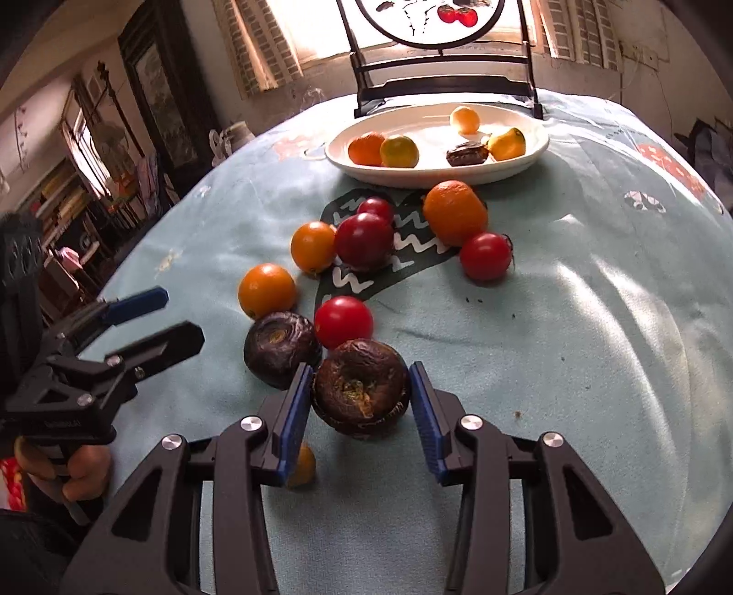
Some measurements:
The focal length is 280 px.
How far away does the dark wrinkled fruit located at (362, 394) sit from the point where this was shot (inches)? No need to be exact. Leave out the unit. 4
How far away does the red tomato located at (344, 321) sit from the point where this was shot (inches)? No need to be exact. Leave out the unit. 5
How far away does the small orange fruit located at (305, 465) sit from the point where this was shot (inches)? No need to be exact. Leave out the unit. 4
How far away does the point at (357, 505) sit from the point where this was shot (inches)? No need to be exact. Leave out the unit. 4
How far away does the point at (468, 293) sit from the point where this was shot (inches)? No need to be exact. Leave out the unit. 6
How far away does the point at (413, 498) sit from the point where this was shot (inches)? No need to be exact. Leave out the unit. 4
Give me the range from the camera to the point at (431, 438). Report lengths in inches. No need to be exact. Leave out the unit. 3
